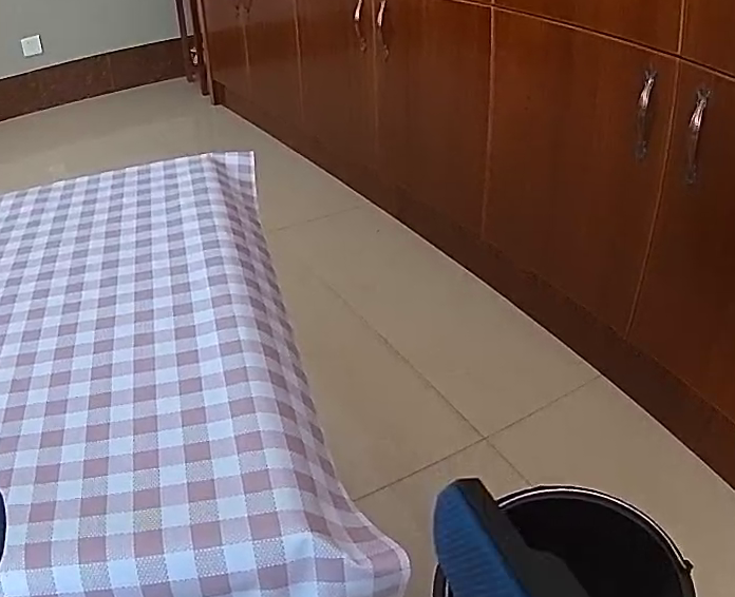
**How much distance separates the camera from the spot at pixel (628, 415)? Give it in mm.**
about 1034 millimeters

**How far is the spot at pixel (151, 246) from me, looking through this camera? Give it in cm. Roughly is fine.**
about 55 centimeters

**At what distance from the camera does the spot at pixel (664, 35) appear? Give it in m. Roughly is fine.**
about 0.78 meters

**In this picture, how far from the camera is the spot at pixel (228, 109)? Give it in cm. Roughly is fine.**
about 236 centimeters

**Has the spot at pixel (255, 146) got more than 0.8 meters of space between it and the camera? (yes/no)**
yes

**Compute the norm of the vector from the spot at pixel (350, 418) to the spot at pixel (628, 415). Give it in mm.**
about 478 millimeters

